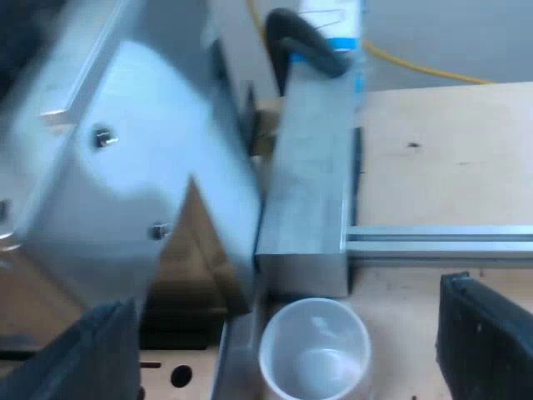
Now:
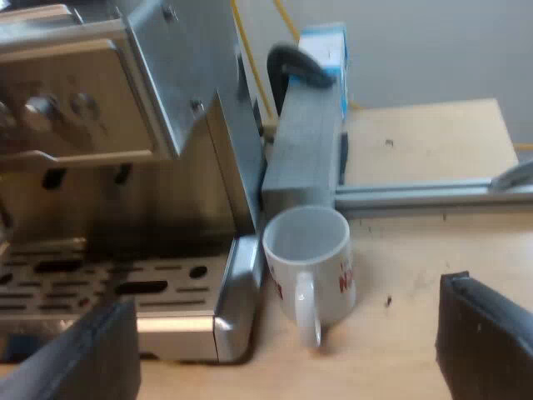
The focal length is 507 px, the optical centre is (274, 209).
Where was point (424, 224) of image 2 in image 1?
hidden
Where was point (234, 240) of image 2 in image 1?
[225, 324]
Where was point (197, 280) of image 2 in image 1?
[181, 390]
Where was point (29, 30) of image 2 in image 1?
out of view
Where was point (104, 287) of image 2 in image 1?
hidden
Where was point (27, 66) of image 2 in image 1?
out of view
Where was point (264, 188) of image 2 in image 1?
[260, 251]
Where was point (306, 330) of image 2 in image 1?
out of view
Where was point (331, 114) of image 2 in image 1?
[344, 125]
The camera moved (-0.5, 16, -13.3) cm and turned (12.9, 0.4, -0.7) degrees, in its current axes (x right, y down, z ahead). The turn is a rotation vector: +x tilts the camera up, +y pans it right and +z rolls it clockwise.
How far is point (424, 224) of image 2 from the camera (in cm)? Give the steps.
Match in image 1: hidden, so can't triangulate
Depth by eye ≈ 59.1 cm
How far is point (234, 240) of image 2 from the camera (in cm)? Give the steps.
Match in image 1: (225, 324)
Lens distortion: small
Corrected for the turn = (225, 324) rotated by (-12.9, -0.4, 0.7) degrees = (215, 452)
Disparity in y = 452 - 240 = 212 px
Pixels from centre = 452 - 209 = 243 px
Depth = (focal length * move down - pixels from centre * move ahead) / disparity = (507 * 16 - 243 * (-13.3)) / 212 = (8112 - (-3231.9)) / 212 = 11343.9 / 212 = 53.5 cm
